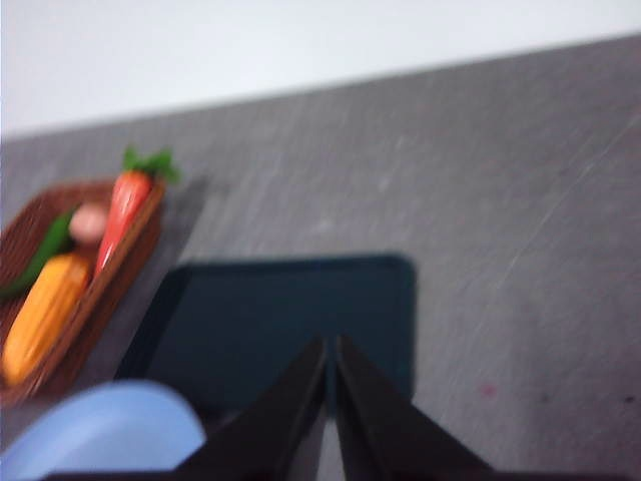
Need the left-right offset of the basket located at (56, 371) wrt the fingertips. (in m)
0.242 meters to the left
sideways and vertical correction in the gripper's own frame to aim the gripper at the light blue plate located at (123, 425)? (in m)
0.172 meters to the left, 0.211 meters down
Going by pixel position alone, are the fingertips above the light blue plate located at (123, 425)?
Yes
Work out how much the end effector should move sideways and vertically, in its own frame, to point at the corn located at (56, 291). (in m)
0.267 meters to the left, 0.137 meters down
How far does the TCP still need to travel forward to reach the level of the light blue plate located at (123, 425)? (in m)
About 0.195 meters
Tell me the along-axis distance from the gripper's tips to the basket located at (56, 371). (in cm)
About 22.9 centimeters
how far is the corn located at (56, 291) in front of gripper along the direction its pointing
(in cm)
About 29.3 centimeters
